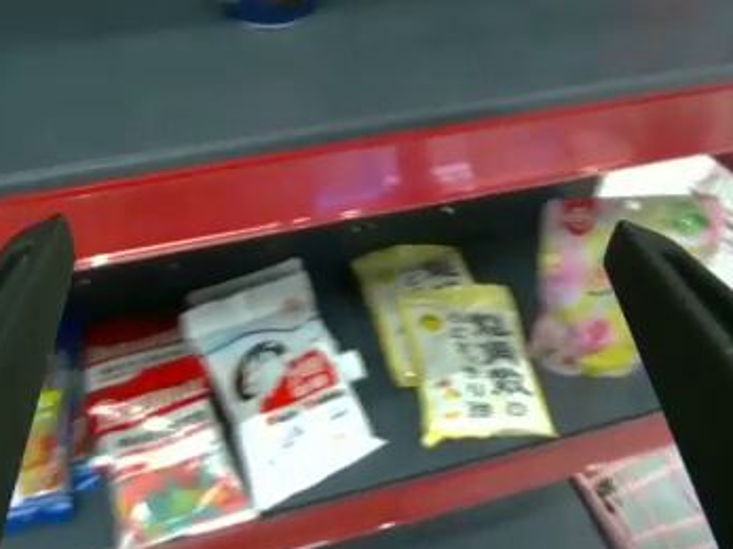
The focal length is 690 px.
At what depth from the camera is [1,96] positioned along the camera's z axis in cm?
36.0

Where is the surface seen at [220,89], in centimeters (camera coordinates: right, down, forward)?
(-8.0, -10.0, 37.0)

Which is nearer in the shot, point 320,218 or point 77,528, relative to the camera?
point 320,218

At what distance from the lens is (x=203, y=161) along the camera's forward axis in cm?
32.8

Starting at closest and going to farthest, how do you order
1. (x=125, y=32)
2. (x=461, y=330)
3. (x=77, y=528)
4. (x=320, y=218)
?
1. (x=320, y=218)
2. (x=125, y=32)
3. (x=77, y=528)
4. (x=461, y=330)

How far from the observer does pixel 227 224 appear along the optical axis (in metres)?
0.339

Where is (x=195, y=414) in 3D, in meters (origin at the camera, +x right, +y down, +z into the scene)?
(-0.162, 0.133, 0.642)

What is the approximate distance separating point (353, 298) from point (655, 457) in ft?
2.380

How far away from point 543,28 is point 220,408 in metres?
0.450

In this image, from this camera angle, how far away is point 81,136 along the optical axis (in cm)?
33.4

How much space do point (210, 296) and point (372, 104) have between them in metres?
0.456

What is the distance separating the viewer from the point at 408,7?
0.451m

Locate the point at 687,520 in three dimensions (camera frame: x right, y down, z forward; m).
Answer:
(0.510, 0.396, 1.174)

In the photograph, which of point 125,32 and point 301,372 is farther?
point 301,372

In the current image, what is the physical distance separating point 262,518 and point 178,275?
0.291 m

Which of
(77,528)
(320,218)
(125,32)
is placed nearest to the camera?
(320,218)

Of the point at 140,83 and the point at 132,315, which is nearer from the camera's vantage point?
the point at 140,83

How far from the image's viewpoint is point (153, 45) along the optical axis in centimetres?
40.8

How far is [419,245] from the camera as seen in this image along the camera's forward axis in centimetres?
86.7

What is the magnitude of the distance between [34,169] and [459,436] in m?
0.494

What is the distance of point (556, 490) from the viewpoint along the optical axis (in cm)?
109.8

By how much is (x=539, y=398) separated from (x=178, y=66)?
500 mm

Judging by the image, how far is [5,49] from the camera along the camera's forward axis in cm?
40.0
